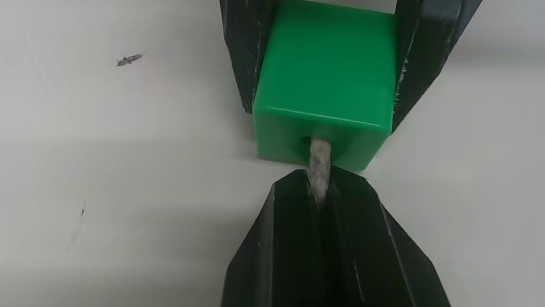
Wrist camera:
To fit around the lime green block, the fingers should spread 28 millimeters.
